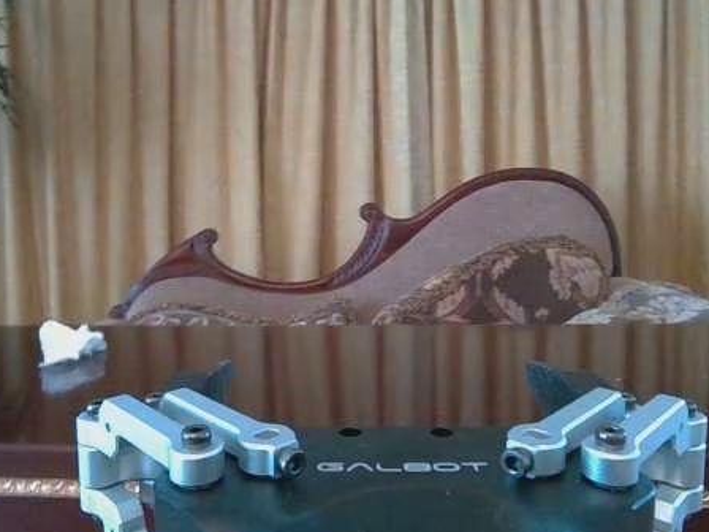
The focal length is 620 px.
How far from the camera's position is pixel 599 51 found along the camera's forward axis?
2.509 metres

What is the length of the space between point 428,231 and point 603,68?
1.142 m

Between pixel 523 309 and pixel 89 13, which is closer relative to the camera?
pixel 523 309

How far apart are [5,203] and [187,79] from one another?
3.189 feet

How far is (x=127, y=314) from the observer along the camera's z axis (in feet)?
6.891

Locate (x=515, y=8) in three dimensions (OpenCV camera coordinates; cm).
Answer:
(67.3, -107.6, 252.3)

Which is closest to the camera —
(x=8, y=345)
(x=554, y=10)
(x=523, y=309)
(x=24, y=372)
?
(x=24, y=372)

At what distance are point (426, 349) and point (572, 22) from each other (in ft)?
7.320

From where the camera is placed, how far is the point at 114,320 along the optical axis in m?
2.075

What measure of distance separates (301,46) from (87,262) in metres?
1.322

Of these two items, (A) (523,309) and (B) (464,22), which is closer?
(A) (523,309)

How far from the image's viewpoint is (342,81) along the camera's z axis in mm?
2572

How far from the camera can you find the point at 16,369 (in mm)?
696

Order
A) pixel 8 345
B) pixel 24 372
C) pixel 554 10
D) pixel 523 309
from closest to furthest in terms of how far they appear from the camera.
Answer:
pixel 24 372 < pixel 8 345 < pixel 523 309 < pixel 554 10

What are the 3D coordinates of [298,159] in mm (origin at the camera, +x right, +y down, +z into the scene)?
(-237, -458, 2623)

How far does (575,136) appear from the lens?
8.381 ft

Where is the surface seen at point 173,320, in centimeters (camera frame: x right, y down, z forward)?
(-54.3, 16.2, 186.9)

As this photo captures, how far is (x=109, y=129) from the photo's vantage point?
8.654 feet

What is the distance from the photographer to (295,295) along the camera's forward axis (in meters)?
2.057

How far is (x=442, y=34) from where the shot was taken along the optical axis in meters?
2.541

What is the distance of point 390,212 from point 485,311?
90.5cm

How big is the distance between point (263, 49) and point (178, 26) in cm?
38.5
